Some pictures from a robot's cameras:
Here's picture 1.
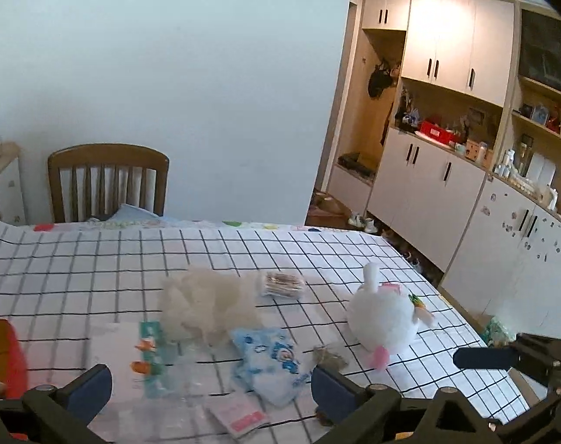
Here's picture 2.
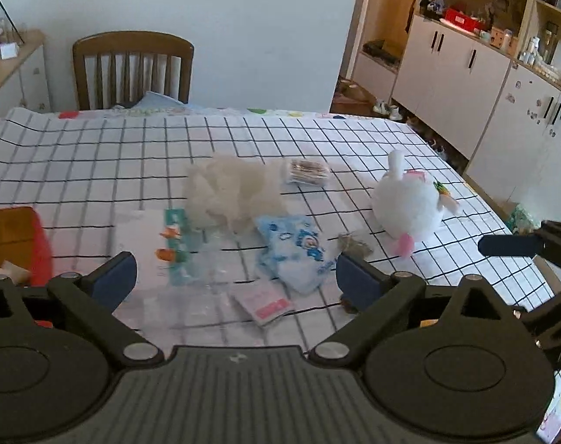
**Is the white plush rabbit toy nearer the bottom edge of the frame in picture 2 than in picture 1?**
No

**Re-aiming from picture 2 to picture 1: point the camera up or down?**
Up

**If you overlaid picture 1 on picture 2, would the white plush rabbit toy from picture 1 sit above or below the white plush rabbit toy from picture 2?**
Below

